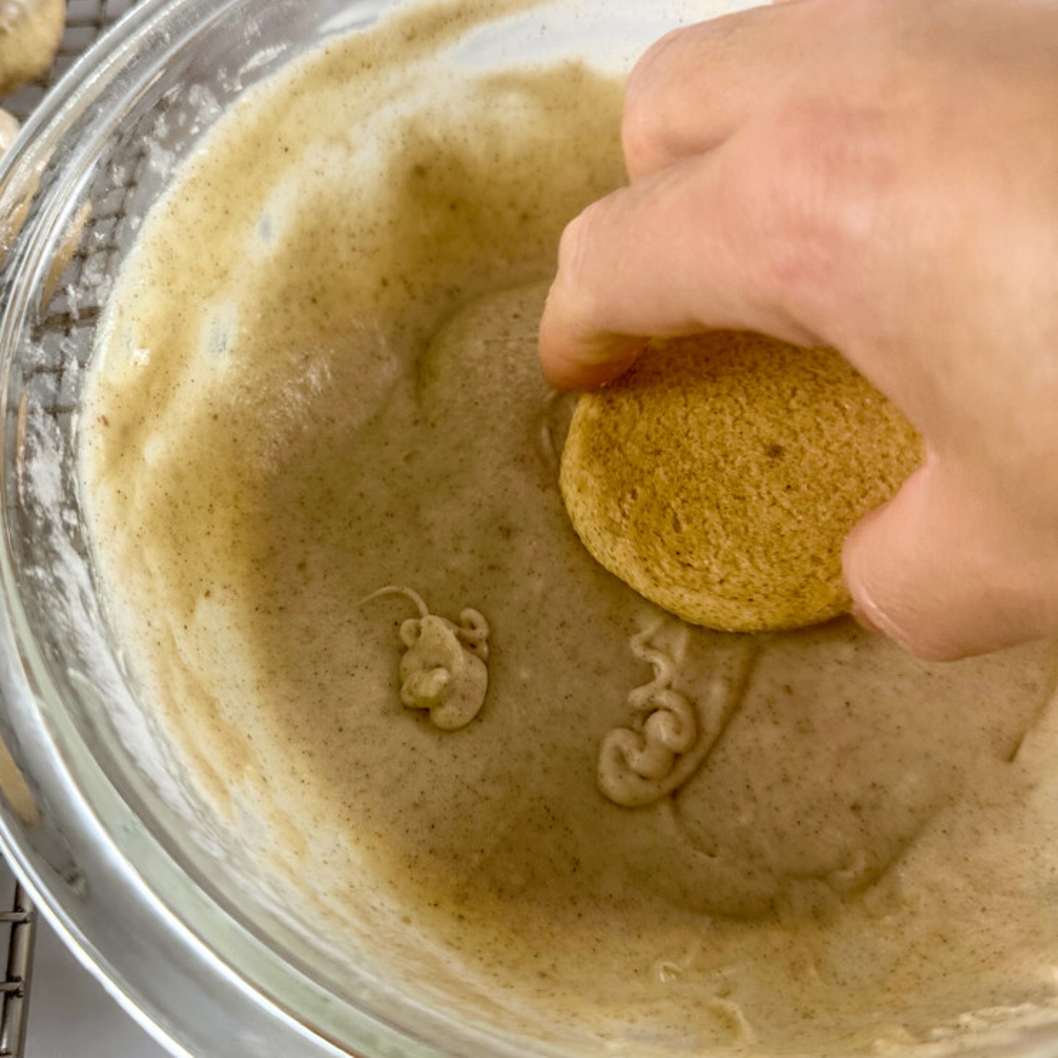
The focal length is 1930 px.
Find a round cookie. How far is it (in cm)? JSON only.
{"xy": [732, 476], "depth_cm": 31.0}
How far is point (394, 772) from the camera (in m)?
0.318
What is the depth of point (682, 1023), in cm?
29.0
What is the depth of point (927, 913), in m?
0.306
